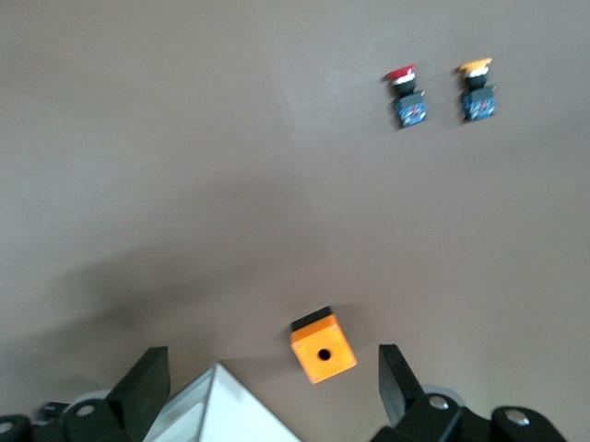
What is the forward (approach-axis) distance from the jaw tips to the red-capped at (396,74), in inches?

Roughly 13.5 in.

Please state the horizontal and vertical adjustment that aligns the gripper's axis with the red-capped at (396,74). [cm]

Move the gripper 14.9 cm right and 22.2 cm up.

